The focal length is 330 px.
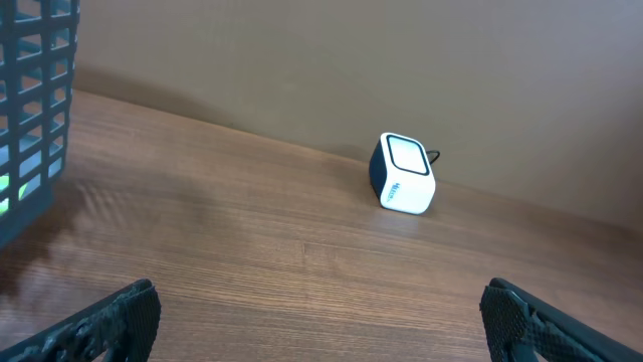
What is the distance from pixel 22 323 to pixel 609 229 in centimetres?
107.7

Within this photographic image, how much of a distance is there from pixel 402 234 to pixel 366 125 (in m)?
0.243

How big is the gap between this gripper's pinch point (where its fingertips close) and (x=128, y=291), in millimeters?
51

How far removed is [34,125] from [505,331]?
0.326 metres

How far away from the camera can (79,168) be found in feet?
1.225

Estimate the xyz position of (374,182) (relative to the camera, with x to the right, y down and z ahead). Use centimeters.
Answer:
(8.9, 0.1, 56.1)

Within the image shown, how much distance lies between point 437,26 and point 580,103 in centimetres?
35.3

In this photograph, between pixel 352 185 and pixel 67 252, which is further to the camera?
pixel 352 185

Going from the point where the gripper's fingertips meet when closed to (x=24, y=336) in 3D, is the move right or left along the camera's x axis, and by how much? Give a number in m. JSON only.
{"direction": "left", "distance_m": 0.198}

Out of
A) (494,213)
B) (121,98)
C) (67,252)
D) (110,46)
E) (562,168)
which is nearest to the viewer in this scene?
(67,252)

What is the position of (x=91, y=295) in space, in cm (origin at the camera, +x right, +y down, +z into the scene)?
(-18.1, 8.9, 25.3)

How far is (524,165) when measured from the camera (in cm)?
71.1

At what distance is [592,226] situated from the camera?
768 millimetres

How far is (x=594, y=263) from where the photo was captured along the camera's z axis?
598mm

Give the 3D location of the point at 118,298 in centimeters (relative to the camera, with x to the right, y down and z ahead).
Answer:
(-5.0, 2.8, 7.9)

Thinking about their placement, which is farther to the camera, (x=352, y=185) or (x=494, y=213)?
(x=494, y=213)

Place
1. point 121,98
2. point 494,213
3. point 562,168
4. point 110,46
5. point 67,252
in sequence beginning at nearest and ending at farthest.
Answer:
point 67,252 < point 110,46 < point 121,98 < point 494,213 < point 562,168

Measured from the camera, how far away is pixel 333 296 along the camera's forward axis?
33.3 centimetres

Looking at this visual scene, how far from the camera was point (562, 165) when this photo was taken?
0.721 metres

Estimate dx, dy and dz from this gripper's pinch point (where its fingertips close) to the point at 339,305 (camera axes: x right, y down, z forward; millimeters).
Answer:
(18, 89, 229)

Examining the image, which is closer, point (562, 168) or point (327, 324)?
point (327, 324)

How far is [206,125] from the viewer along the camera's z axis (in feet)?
1.877

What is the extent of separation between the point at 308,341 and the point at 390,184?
0.284 metres

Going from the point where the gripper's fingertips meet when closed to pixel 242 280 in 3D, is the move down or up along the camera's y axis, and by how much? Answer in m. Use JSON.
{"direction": "down", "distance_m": 0.061}

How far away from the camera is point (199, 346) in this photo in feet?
0.810

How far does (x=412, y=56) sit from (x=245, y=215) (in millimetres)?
401

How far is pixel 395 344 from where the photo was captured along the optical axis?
30.6 centimetres
